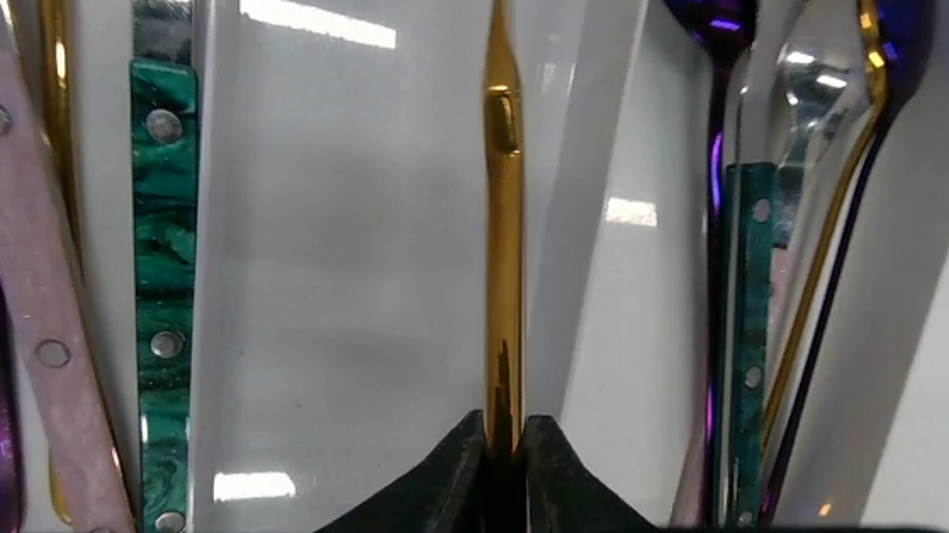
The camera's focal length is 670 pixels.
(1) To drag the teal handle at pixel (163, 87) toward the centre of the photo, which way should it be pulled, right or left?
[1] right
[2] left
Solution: 1
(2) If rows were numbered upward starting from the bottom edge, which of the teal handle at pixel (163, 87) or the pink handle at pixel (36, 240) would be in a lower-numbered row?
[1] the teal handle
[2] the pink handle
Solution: 2
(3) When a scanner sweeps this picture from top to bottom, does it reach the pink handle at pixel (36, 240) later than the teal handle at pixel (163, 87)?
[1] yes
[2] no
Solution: 1
